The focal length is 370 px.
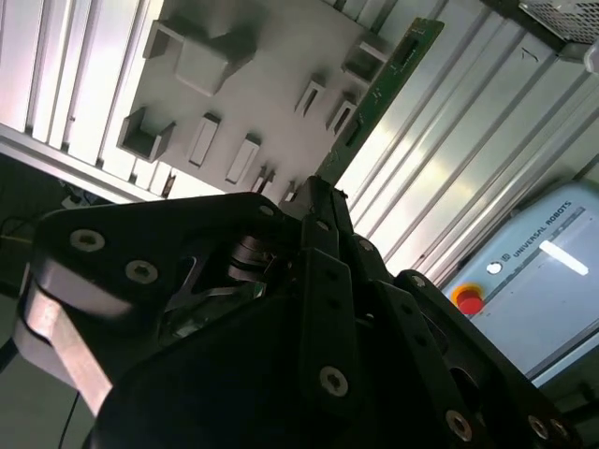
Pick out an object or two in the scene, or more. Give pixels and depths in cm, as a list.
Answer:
- red button [470,301]: 43.6 cm
- fixture plate [235,102]: 37.2 cm

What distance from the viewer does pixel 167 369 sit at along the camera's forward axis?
6.1cm

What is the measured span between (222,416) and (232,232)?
0.180 ft

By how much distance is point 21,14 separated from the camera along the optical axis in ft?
1.138

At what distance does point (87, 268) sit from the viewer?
0.227ft

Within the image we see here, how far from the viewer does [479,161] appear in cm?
40.2

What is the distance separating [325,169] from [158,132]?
0.282 m

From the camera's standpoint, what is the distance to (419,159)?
404 millimetres

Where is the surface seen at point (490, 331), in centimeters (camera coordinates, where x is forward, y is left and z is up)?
(49.1, -25.7, -14.7)

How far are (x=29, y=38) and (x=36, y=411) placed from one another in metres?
1.570

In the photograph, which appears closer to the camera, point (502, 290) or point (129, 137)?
point (129, 137)

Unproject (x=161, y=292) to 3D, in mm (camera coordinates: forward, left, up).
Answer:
(72, 27, -14)

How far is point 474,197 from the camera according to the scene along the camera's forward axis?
0.424 metres

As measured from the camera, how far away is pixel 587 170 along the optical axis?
15.78 inches

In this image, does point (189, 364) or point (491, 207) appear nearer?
point (189, 364)

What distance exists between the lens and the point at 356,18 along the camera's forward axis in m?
0.337

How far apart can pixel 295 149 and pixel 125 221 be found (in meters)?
0.323

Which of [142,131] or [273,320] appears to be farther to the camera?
[142,131]
